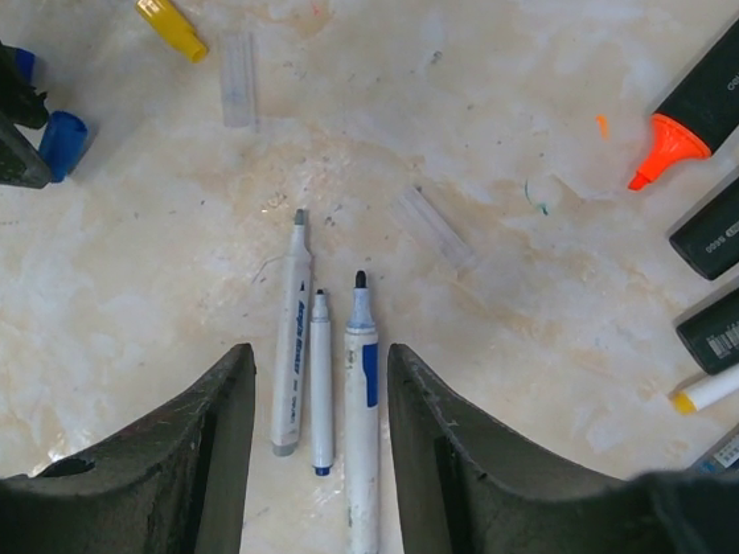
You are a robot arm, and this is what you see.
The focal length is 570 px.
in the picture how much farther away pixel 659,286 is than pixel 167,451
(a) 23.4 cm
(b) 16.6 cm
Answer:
(b) 16.6 cm
